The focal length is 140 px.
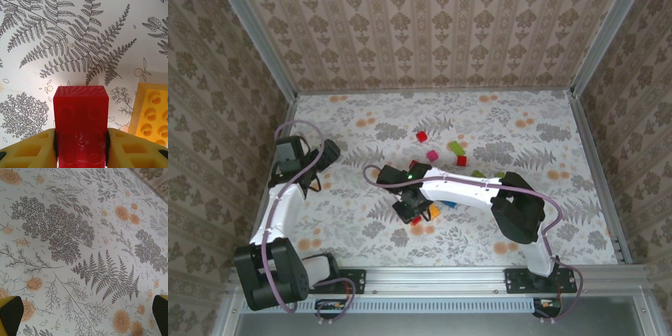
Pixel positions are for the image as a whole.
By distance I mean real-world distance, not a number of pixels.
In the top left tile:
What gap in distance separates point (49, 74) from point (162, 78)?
10.8 cm

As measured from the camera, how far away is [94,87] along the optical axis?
9.7 cm

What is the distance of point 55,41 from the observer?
123mm

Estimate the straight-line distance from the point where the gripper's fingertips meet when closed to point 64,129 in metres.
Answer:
0.015

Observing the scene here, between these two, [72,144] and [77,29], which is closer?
[72,144]

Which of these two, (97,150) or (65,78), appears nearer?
(97,150)

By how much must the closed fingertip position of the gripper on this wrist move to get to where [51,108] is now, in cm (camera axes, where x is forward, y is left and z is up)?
(5.1, 3.2, 0.9)

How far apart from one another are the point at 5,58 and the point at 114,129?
0.383 feet

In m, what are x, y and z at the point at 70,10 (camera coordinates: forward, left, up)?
(0.115, 0.012, 0.062)

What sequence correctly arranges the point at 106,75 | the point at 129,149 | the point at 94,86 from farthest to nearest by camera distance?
the point at 106,75 → the point at 94,86 → the point at 129,149

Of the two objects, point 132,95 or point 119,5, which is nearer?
point 119,5

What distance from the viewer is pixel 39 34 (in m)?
0.121

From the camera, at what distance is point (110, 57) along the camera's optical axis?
0.415ft

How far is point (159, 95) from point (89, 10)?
3.60 inches

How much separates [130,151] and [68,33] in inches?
3.99

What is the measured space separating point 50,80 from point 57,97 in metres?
0.058

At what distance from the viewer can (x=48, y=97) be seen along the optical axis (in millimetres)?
141

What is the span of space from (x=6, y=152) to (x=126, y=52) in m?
0.115

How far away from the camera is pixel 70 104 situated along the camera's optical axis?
8.2cm

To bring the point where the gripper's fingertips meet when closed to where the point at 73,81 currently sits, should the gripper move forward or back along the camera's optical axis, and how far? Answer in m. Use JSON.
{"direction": "forward", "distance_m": 0.041}

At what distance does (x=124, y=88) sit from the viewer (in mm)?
136

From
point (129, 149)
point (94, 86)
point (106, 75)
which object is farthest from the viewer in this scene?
point (106, 75)

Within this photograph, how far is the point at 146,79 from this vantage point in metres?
0.132

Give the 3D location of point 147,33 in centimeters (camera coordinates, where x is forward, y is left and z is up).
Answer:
(11.9, -5.5, 4.4)

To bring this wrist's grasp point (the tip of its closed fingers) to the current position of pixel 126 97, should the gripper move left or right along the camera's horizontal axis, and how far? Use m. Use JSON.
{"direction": "right", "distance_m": 0.044}

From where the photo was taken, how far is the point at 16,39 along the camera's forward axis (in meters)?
0.123

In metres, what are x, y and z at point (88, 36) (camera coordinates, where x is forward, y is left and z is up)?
(0.121, -0.004, 0.042)
